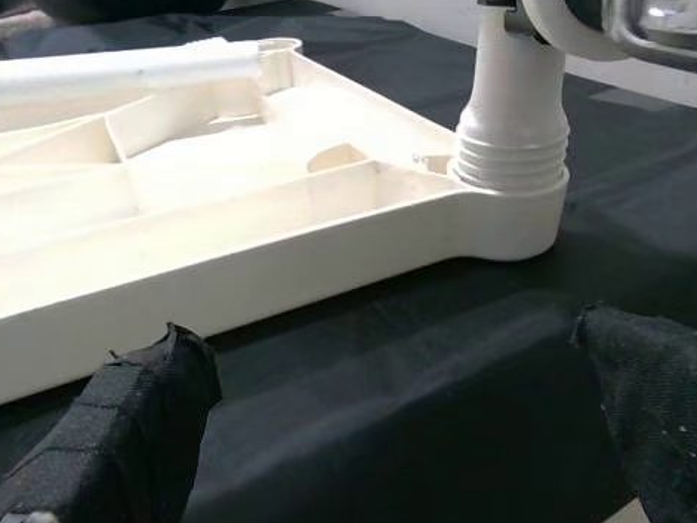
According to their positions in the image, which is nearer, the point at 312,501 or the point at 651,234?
the point at 312,501

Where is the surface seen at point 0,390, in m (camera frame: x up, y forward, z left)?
(-0.042, 0.196, 0.113)

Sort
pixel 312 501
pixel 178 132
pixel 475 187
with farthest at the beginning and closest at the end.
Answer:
pixel 178 132 → pixel 475 187 → pixel 312 501

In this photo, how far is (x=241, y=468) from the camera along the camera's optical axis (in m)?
0.178

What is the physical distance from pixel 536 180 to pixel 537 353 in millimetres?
75

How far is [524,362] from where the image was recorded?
0.215 meters

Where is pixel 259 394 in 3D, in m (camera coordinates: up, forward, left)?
(-0.045, 0.204, 0.030)

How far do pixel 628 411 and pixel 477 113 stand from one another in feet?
0.596

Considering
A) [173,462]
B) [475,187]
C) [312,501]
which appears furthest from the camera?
[475,187]

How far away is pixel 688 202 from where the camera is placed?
31.4 cm

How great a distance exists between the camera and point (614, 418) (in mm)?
92

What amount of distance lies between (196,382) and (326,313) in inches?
5.81

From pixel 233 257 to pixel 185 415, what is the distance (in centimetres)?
12.8

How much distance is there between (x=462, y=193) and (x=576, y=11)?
0.082 meters

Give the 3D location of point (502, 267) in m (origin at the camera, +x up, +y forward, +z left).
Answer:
(-0.003, 0.265, -0.068)

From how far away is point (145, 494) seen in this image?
7.5 centimetres

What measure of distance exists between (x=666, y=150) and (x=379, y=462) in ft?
0.974

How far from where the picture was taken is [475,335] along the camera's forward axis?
22.7cm

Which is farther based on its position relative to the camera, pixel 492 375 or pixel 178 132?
pixel 178 132

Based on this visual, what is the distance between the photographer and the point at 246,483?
0.175 m

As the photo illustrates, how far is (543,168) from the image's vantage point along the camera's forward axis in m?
0.247

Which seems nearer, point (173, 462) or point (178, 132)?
point (173, 462)

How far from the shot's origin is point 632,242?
280 mm
